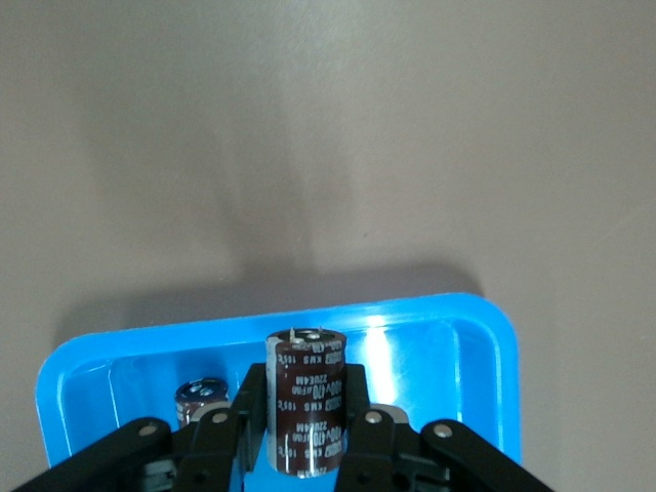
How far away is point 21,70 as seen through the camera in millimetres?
215

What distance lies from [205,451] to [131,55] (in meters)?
0.213

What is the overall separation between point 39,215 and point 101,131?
0.061 meters

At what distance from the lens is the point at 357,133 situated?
230 millimetres

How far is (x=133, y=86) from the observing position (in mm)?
219

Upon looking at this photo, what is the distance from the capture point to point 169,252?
0.765 feet

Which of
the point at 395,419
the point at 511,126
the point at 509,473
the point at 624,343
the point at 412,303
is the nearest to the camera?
the point at 509,473

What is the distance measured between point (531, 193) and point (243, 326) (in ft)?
0.611

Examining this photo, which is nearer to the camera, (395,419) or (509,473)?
(509,473)

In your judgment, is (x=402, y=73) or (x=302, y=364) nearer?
(x=302, y=364)

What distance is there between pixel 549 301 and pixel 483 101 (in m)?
0.131

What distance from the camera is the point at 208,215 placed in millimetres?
231

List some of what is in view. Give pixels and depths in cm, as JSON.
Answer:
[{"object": "dark brown cylindrical electrolytic capacitor", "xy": [305, 402], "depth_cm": 13.4}]

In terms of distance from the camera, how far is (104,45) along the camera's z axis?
0.216 m

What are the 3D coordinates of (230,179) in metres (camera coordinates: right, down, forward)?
(-0.058, -0.041, 0.229)

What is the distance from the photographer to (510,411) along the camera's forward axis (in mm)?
224

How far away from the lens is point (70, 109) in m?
0.219

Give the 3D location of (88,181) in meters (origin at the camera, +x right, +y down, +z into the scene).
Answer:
(-0.139, -0.039, 0.225)
